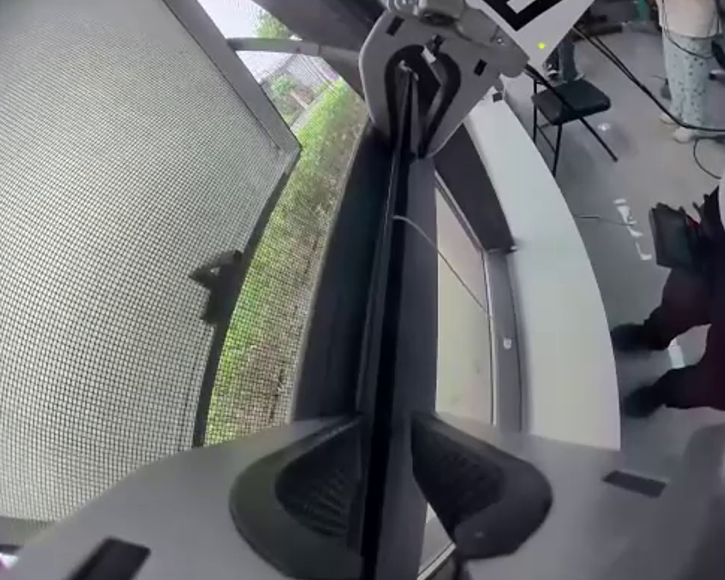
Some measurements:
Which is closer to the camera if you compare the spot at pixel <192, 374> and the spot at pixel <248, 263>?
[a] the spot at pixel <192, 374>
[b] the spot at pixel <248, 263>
a
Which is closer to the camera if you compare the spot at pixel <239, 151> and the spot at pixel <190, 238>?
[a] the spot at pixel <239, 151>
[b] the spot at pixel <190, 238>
b
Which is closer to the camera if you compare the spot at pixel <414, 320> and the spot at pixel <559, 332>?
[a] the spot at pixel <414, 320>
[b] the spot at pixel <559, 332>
a
